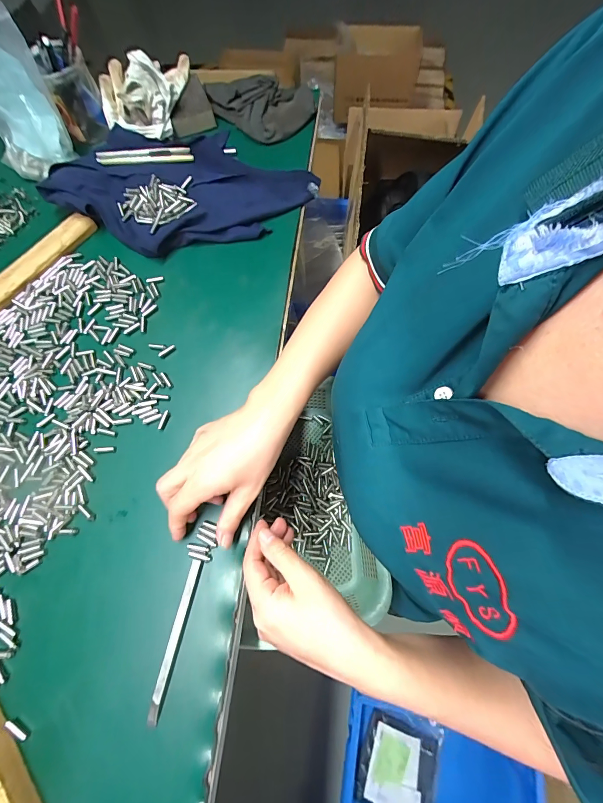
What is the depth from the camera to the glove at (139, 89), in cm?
51.4
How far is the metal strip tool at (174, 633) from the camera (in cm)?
29.6
